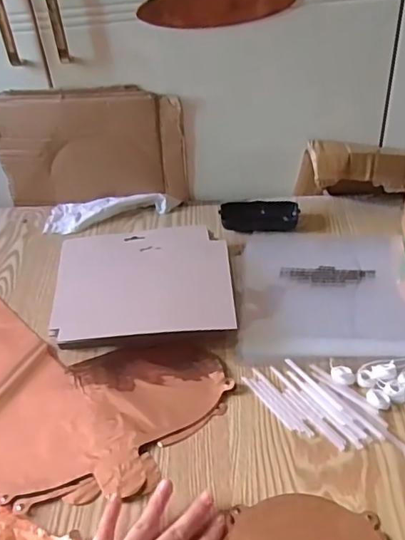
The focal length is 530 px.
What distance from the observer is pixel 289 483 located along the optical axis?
46.1 cm

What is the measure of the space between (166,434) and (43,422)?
0.126m

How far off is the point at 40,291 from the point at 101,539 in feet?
1.208

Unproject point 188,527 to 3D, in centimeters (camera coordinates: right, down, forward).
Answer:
(-1.1, 20.5, 41.4)

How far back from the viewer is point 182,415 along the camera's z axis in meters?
0.521

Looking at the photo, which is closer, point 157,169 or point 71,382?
point 71,382

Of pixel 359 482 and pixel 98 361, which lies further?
pixel 98 361

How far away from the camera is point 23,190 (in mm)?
842

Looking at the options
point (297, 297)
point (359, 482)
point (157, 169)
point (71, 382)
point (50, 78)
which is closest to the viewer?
point (359, 482)

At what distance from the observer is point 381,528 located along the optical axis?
1.393 ft

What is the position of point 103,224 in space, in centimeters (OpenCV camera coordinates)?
(-15.3, -7.1, 81.5)

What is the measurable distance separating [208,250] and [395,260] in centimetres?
23.9

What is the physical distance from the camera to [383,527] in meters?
0.425

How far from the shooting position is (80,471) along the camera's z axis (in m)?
0.479

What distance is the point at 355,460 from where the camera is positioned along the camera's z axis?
472 mm

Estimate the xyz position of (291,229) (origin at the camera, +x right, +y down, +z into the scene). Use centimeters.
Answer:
(12.7, -5.7, 75.6)

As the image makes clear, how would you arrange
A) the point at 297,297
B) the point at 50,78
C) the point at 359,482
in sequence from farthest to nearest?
1. the point at 50,78
2. the point at 297,297
3. the point at 359,482

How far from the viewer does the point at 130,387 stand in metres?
0.550

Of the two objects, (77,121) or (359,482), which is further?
(77,121)

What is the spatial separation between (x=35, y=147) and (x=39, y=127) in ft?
0.106

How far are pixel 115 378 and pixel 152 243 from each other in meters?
0.199

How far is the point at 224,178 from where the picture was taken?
0.832 metres

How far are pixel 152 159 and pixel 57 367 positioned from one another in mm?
365
